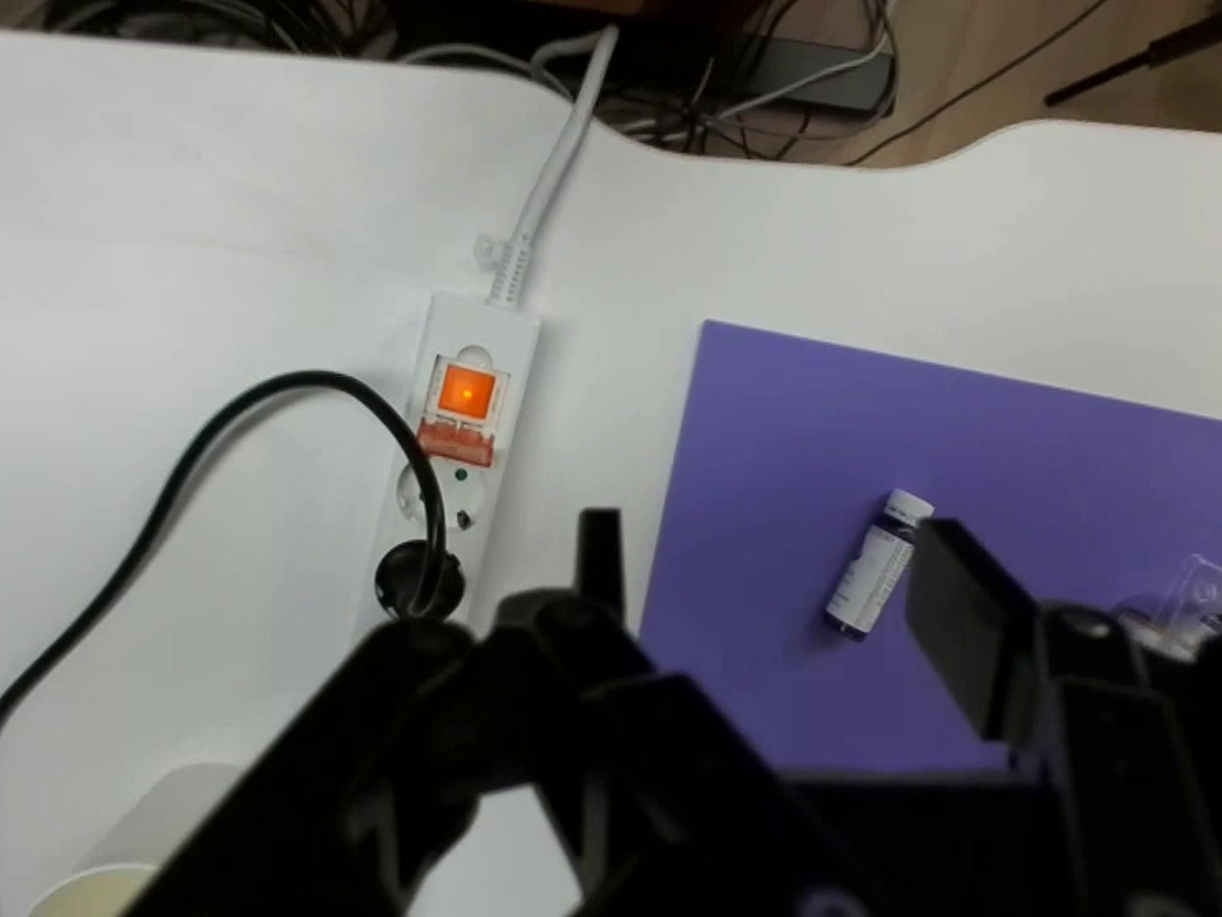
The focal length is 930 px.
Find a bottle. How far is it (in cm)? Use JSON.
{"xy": [873, 572], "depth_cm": 46.9}
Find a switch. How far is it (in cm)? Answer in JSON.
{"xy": [467, 394], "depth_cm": 42.5}
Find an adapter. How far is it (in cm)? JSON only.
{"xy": [471, 515], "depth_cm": 43.1}
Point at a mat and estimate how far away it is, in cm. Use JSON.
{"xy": [778, 473], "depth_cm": 47.6}
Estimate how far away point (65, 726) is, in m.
0.44
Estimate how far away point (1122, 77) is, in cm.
125.6
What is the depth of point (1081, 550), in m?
0.51
